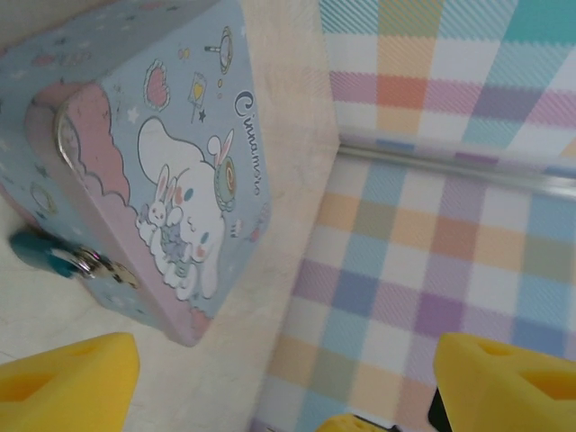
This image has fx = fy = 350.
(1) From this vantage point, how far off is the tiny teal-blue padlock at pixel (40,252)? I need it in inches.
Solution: 7 in.
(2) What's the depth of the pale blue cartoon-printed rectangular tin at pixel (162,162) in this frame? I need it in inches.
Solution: 6 in.
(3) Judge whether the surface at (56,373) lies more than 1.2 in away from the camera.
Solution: Yes.
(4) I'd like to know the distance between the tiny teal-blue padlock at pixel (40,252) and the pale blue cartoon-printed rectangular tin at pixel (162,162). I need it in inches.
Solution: 3 in.
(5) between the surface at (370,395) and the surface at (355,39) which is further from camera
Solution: The surface at (370,395).
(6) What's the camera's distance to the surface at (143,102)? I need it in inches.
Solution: 5 in.
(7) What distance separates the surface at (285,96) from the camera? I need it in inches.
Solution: 18 in.
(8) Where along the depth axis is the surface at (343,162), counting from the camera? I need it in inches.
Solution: 35 in.
